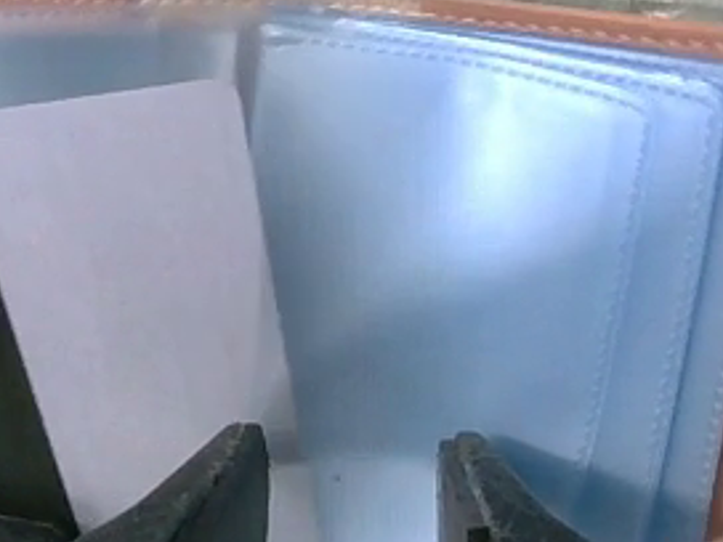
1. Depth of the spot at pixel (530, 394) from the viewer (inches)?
Around 5.4 in
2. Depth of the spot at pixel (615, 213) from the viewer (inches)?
Around 4.9 in
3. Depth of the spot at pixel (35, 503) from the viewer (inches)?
Around 6.1 in
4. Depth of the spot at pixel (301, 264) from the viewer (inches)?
Around 5.8 in
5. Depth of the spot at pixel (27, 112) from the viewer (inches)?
Around 5.2 in
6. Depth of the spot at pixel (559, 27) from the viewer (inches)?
Around 5.2 in
